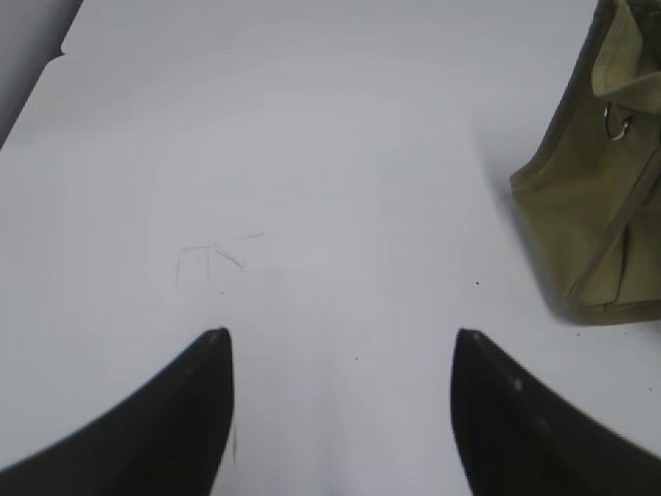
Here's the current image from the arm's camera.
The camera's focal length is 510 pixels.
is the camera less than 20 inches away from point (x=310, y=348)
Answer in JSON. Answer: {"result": true}
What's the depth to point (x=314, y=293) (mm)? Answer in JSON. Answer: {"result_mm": 364}
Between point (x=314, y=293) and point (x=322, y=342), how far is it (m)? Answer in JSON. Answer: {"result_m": 0.040}
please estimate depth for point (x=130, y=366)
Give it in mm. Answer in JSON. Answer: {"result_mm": 326}
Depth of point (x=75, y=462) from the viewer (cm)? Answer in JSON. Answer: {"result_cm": 6.7}
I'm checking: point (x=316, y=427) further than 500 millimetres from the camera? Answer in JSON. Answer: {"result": false}
